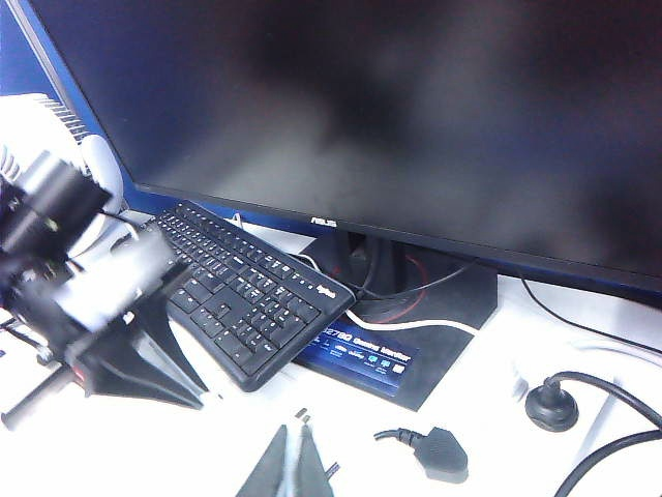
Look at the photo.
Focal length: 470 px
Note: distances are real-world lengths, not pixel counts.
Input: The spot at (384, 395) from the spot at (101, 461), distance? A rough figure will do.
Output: 28 centimeters.
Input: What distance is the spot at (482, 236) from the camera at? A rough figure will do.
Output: 36 centimeters.
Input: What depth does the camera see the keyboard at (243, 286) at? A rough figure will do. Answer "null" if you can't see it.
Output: 57 centimeters.
